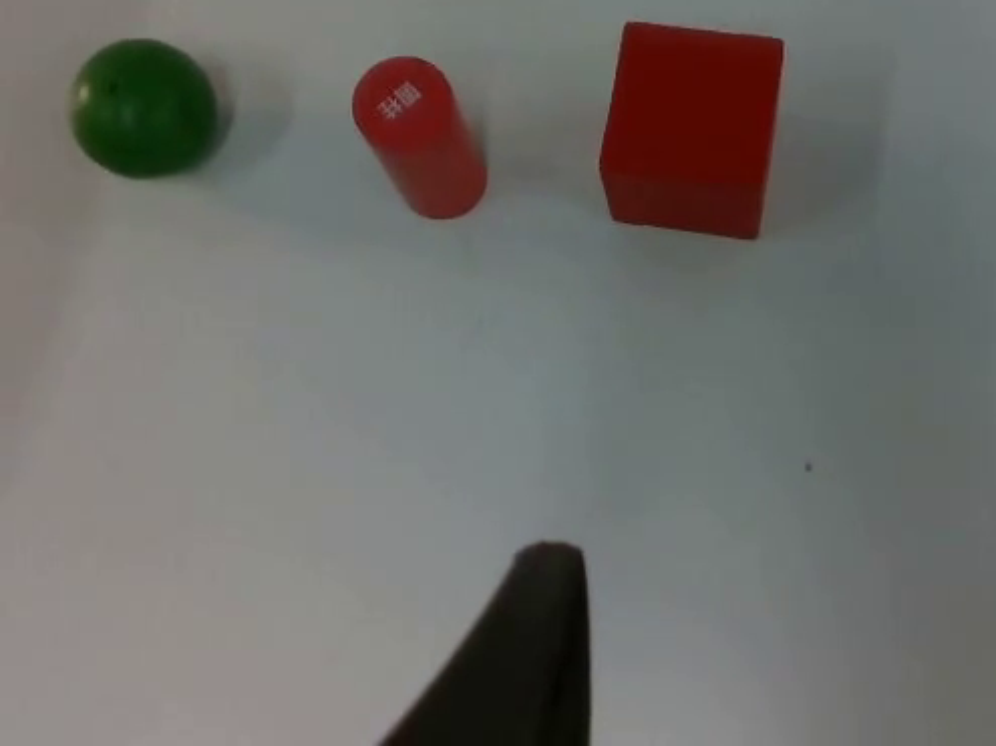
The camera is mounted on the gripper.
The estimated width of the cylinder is 1.1 in.
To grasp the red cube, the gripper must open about 1.9 in.
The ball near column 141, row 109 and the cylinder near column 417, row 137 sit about 3.8 in from each other.
